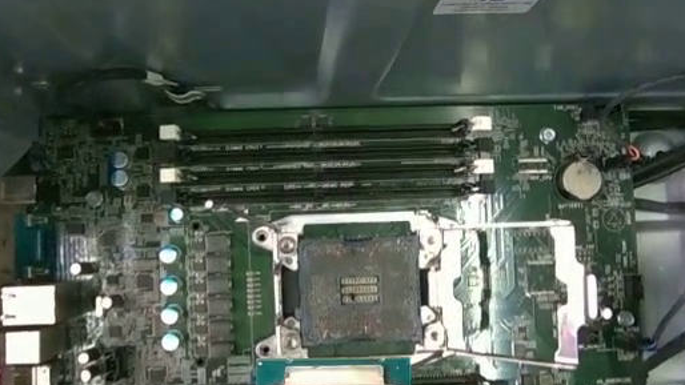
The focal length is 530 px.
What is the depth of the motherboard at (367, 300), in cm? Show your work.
Actual size ≈ 27.5 cm
Edges: (86, 303), (639, 298)
Size in the image = √((639 - 86)² + (303 - 298)²) = 553 px
Distance from the camera = focal length × actual size / size in the image = 530 × 27.5 / 553 = 26.4 cm
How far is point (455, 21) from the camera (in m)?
0.172
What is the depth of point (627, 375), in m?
0.264
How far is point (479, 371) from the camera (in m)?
0.261
